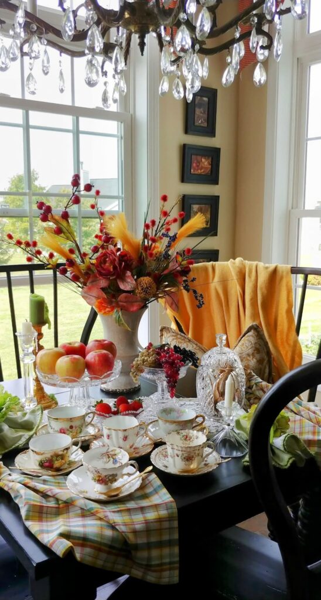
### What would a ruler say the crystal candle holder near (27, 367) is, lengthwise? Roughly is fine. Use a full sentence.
The object referred to as the crystal candle holder near (27, 367) is roughly 0.2 m long.

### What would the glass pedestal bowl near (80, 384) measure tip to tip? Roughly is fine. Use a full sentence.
The object referred to as the glass pedestal bowl near (80, 384) is roughly 0.2 m long.

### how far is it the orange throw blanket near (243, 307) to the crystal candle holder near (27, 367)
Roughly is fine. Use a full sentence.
Measured point to point, the orange throw blanket near (243, 307) and the crystal candle holder near (27, 367) are 1.1 m apart.

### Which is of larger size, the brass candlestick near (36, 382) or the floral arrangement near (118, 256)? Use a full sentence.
In reality, between the brass candlestick near (36, 382) and the floral arrangement near (118, 256), the bigger object is the floral arrangement.

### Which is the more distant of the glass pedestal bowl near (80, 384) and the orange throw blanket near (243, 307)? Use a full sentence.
Of the glass pedestal bowl near (80, 384) and the orange throw blanket near (243, 307), the more remote from the camera is the orange throw blanket.

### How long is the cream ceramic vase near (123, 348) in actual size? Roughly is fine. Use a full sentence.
Physically, the cream ceramic vase near (123, 348) is about 0.3 m in length.

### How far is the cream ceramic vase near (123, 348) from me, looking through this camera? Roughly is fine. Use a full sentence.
Along the camera's viewing axis, the cream ceramic vase near (123, 348) is 2.5 m out.

